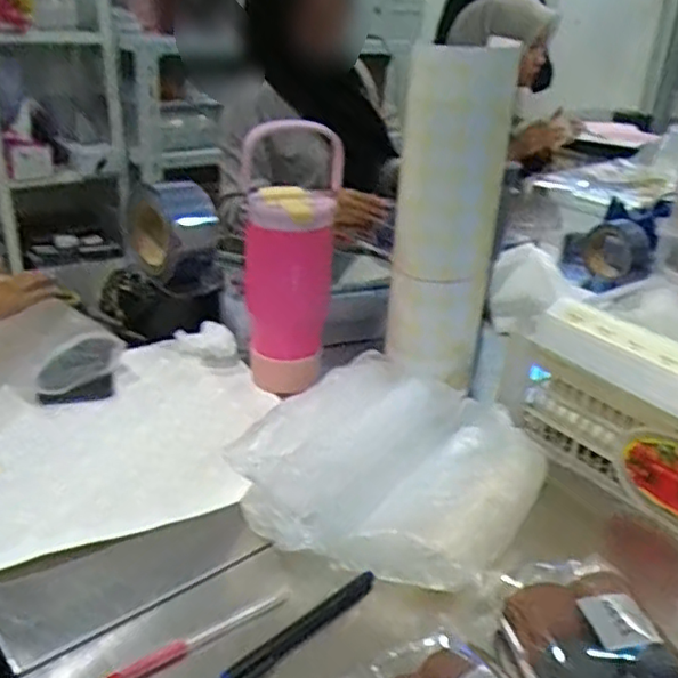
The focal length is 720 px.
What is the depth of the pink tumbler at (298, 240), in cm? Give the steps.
Edges: (291, 120), (291, 395)
Real size ≈ 29.5 cm
Apparent size = 395 − 120 = 275 px
Distance from the camera = focal length × real size ÷ apparent size = 720 × 29.5 ÷ 275 = 77.2 cm
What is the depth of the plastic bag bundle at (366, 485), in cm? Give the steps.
Edges: (258, 420), (516, 533)
Real size ≈ 25.5 cm
Apparent size = √((516 − 258)² + (533 − 420)²) = 282 px
Distance from the camera = focal length × real size ÷ apparent size = 720 × 25.5 ÷ 282 = 65.1 cm
